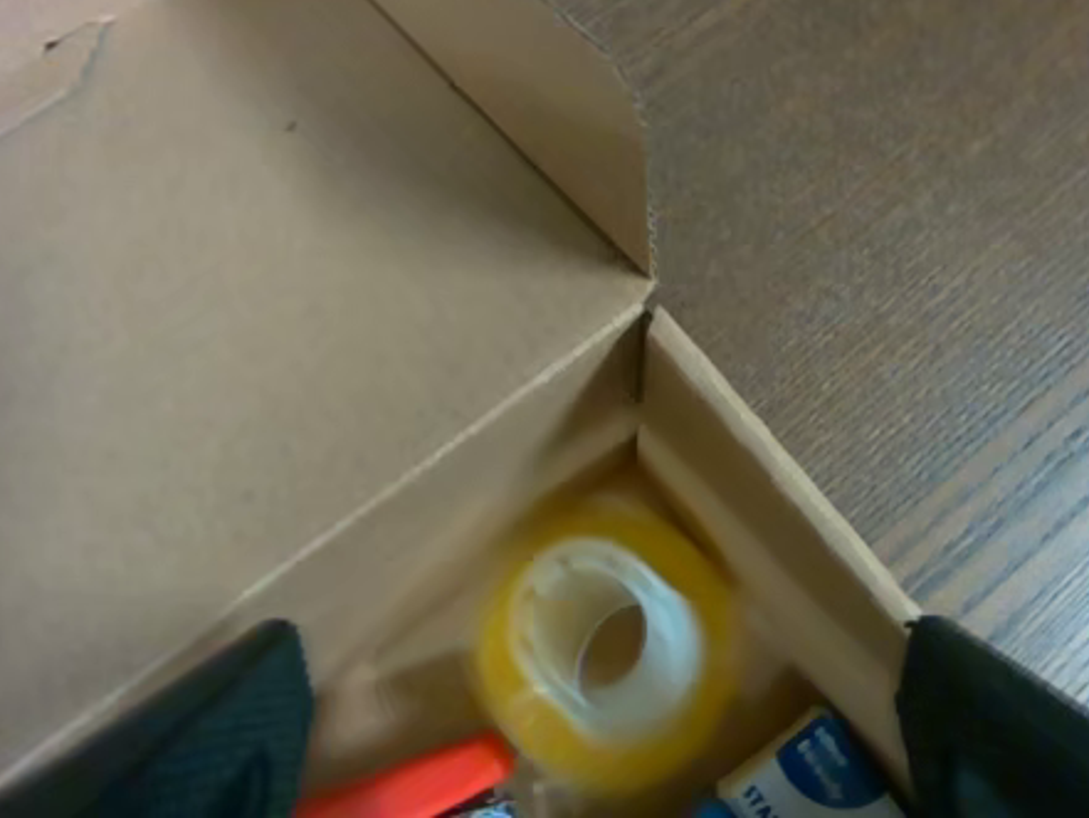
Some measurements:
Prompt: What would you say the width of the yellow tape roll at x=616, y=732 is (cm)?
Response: 6.0 cm

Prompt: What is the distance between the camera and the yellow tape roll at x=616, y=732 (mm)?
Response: 186 mm

